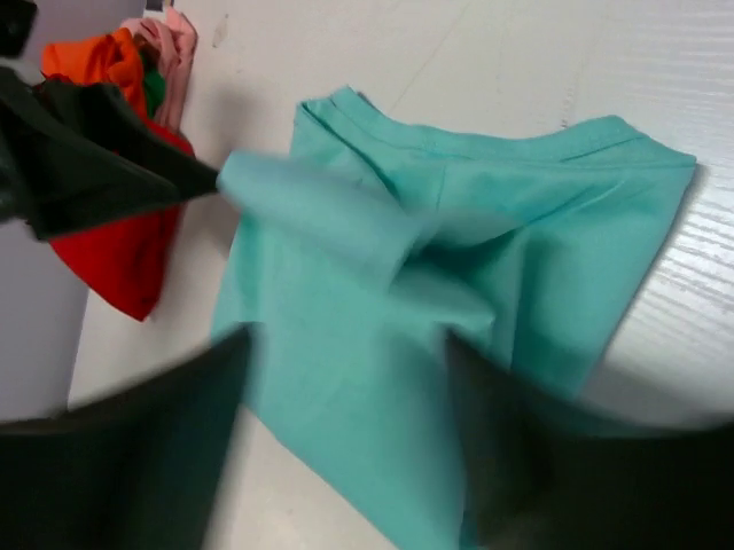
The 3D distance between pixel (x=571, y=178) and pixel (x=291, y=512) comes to 0.281 m.
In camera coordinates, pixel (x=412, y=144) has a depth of 0.247 m.
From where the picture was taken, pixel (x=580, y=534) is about 0.054 m away.
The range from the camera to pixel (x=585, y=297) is 0.183 m.
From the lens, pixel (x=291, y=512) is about 0.315 m away.
